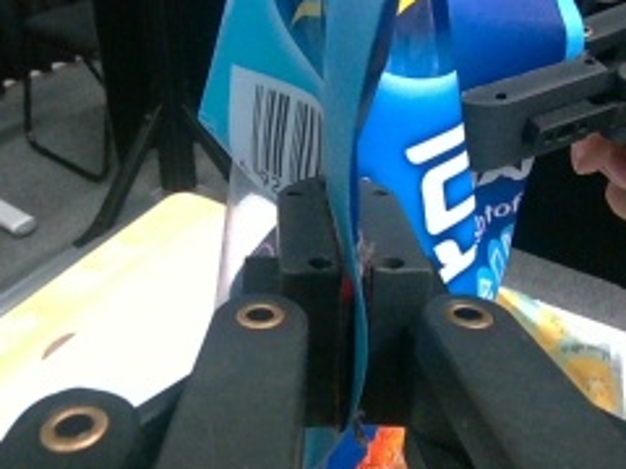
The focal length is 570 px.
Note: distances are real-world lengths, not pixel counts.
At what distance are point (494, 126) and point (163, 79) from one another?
1.42m

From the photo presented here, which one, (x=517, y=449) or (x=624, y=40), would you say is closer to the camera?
(x=517, y=449)

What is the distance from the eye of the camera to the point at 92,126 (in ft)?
6.56

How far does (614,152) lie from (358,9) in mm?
164

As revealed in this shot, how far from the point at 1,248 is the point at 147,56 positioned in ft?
2.12

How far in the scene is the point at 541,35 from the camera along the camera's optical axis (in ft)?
0.55

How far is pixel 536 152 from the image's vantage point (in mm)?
160

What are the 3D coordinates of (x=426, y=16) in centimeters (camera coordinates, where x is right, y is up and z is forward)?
(2.1, 4.0, 10.3)

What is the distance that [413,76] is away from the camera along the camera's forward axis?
11.0cm

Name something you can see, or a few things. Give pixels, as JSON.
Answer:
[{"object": "film", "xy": [350, 274]}]

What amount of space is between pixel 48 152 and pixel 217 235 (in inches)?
58.93

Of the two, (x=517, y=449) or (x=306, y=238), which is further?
(x=306, y=238)

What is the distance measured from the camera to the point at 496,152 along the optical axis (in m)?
0.16

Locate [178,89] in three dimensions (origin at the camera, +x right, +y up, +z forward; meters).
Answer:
(-0.361, 0.388, 1.483)

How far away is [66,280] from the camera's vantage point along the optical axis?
1.766 ft

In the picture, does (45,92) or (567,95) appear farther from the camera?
(45,92)

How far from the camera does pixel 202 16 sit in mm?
1426

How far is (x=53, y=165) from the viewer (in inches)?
71.02
